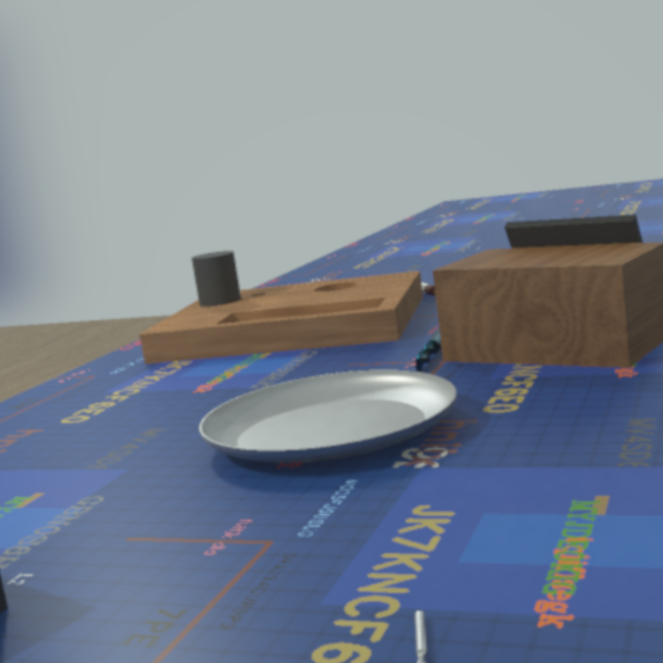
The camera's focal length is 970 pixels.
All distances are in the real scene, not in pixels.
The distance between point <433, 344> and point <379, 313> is 3 in.
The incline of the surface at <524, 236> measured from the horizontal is 66°.
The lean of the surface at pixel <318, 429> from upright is 90°.
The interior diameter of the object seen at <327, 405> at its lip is 6 in.
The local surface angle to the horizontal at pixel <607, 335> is 90°.
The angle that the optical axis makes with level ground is 11°.
